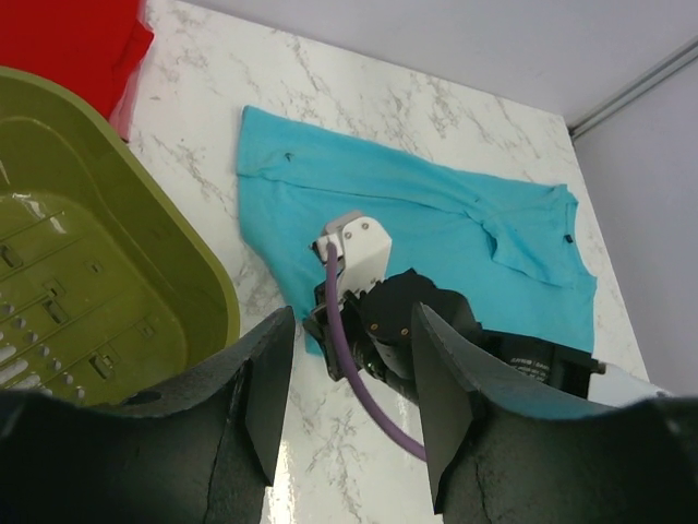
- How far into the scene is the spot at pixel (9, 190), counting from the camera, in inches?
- 15.0 inches
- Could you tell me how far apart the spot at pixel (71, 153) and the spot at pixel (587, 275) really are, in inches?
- 31.0 inches
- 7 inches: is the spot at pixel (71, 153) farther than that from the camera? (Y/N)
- Y
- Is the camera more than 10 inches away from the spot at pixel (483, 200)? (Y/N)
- Y
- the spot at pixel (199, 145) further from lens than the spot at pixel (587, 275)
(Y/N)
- N
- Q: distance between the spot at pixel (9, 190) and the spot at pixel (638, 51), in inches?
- 38.4 inches
